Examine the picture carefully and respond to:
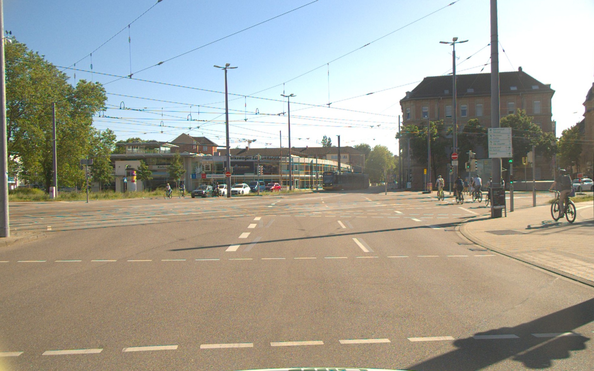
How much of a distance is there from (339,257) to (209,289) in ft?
13.6

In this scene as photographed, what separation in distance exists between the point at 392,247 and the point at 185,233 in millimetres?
6879

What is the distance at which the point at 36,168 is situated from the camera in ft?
250

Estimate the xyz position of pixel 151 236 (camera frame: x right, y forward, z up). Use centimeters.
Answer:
(-449, 1493, -154)

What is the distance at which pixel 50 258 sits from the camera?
10.6 meters

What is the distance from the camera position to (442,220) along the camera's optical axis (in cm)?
2082

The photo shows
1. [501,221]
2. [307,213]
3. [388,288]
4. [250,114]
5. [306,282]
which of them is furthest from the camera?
[250,114]

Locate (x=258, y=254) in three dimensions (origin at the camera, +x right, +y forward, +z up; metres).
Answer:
(-0.98, 11.38, -1.56)

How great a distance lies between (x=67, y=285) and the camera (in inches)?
304

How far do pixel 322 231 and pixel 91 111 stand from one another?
67.5m

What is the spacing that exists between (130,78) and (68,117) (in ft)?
175

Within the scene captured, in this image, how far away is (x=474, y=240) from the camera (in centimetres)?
1436

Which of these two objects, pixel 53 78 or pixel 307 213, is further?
pixel 53 78

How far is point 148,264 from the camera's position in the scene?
9.89m

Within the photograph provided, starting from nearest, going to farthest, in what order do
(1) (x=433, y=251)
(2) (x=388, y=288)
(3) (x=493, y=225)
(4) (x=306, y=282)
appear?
(2) (x=388, y=288)
(4) (x=306, y=282)
(1) (x=433, y=251)
(3) (x=493, y=225)

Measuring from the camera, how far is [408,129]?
7959cm

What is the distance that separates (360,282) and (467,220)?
44.7 feet

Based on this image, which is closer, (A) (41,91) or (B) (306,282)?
(B) (306,282)

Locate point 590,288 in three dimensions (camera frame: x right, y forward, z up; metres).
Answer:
(4.43, 7.67, -1.55)

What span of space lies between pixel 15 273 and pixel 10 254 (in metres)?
2.73

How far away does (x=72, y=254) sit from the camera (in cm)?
1127

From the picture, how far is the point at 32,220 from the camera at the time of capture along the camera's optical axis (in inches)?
883

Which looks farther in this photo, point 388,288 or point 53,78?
point 53,78
